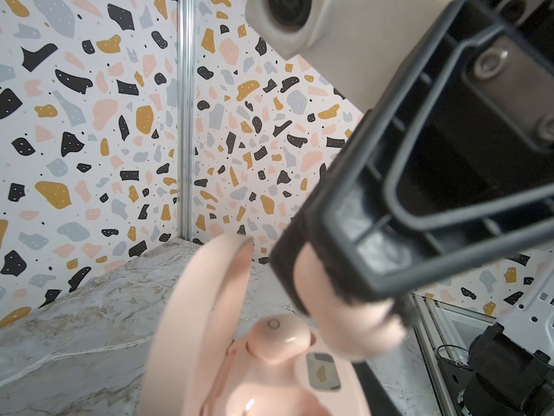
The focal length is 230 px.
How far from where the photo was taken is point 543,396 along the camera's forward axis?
26.8 cm

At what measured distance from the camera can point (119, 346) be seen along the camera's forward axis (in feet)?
1.259

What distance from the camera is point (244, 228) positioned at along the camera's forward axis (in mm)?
770

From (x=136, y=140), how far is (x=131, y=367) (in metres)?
0.465

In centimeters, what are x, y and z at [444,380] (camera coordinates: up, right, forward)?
(-29.0, 30.2, 39.1)

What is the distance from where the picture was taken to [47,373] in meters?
0.331

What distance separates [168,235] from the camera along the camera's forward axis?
30.35 inches

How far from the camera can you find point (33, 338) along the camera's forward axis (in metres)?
0.379

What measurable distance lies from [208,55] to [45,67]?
0.372 metres

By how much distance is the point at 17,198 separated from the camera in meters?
0.405

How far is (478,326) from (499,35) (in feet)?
2.451

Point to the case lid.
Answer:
[206, 306]

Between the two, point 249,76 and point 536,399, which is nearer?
point 536,399

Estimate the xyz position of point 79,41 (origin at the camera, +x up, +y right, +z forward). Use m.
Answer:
(0.278, -0.353, 0.448)

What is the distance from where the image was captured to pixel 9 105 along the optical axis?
37.9 centimetres

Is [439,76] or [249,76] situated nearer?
[439,76]

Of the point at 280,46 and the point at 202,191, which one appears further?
the point at 202,191

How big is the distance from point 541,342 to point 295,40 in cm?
43.3
